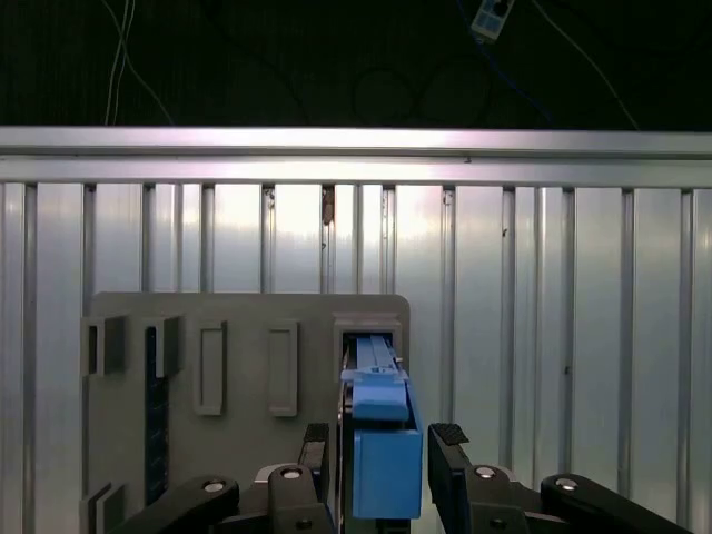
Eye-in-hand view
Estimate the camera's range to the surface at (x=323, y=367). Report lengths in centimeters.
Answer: 28.4 centimeters
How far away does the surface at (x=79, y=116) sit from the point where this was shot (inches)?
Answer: 45.5 inches
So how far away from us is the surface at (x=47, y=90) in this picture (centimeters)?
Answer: 116.1 centimeters
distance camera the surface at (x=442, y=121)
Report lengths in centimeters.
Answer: 113.0 centimeters
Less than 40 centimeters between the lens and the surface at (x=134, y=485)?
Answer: yes
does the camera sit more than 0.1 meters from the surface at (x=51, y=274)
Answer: yes
